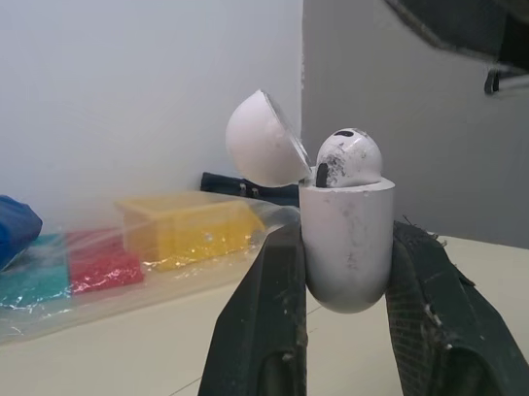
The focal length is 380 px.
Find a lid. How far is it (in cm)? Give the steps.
Pixel: (268, 156)
Opposite edges: (238, 107), (286, 184)
Span in pixels = √((286 − 238)² + (184 − 107)²) = 91 px
Real span ≈ 2.0 cm
Distance from the camera = focal length × real span ÷ span in pixels = 380 × 2.0 ÷ 91 = 8.4 cm
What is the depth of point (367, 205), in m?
0.07
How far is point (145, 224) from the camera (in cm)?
48.4
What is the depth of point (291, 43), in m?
0.89
